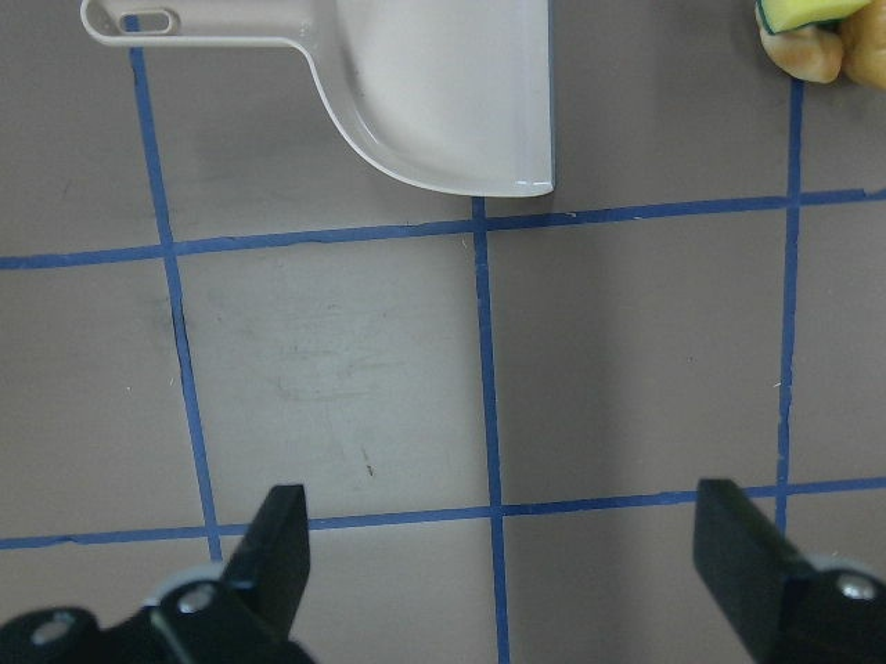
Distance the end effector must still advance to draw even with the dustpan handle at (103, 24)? 25.7 centimetres
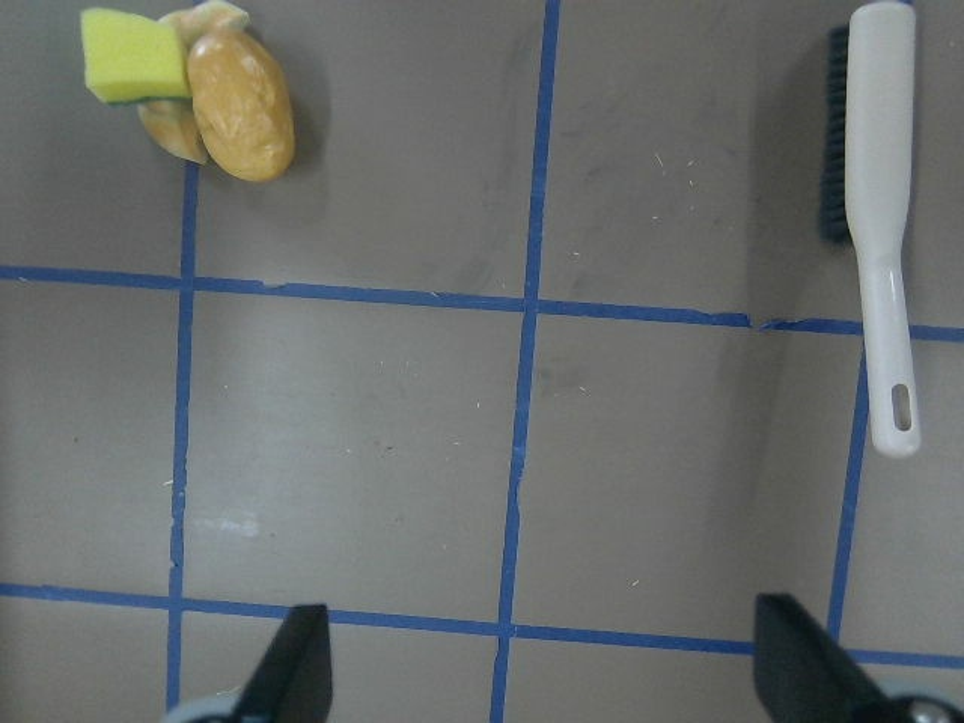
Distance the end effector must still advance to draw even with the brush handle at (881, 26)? 29.1 centimetres
